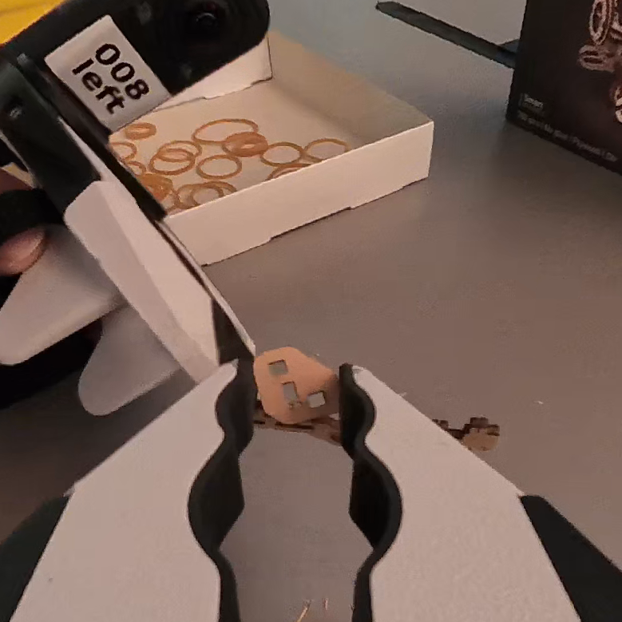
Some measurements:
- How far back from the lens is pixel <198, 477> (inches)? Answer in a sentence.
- The range from the camera to pixel <198, 477> is 3.7 inches.
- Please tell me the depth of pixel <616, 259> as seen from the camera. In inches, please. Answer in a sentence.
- From the viewpoint of this photo, pixel <616, 259> is 13.3 inches away.
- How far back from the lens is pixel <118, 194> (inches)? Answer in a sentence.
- The camera sees pixel <118, 194> at a depth of 7.1 inches.
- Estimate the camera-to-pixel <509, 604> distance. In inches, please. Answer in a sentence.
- Relative to the camera, pixel <509, 604> sits at a depth of 2.8 inches.
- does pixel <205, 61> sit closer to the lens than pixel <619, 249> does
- Yes.
